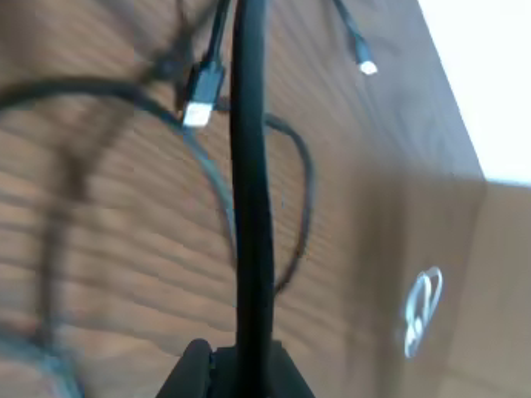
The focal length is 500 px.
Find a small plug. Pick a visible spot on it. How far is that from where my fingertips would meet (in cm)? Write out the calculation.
Where the fingertips would meet: at (230, 367), depth ≈ 9.5 cm
Small plug: at (207, 76), depth ≈ 23.9 cm
Forward = object depth − fingertip depth = 23.9 − 9.5 = 14.4 cm
Right of the fingertips ≈ -1.3 cm
Down from the fingertips ≈ -8.9 cm
Distance = √(forward² + right² + down²) = √(14.4² + (-1.3)² + (-8.9)²) = 17.0 cm
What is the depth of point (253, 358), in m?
0.086
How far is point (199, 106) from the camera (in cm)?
24.0
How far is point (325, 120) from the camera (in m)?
0.368
